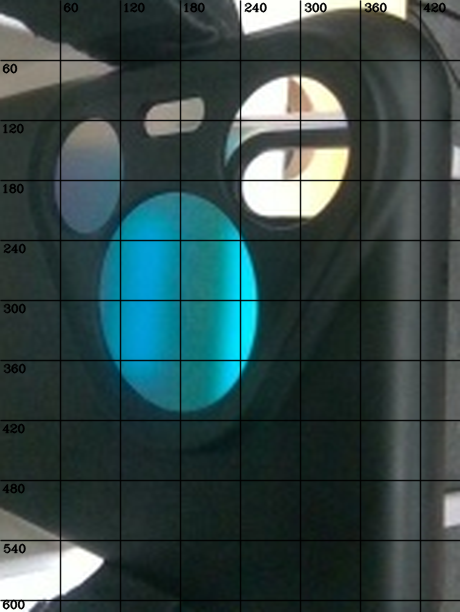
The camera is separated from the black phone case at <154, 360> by three inches.
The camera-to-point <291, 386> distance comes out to three inches.
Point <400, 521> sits three inches from the camera.
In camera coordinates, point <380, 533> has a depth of three inches.
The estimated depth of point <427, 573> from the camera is three inches.
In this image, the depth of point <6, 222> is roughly four inches.
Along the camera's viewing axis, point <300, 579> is three inches out.
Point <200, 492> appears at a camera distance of three inches.
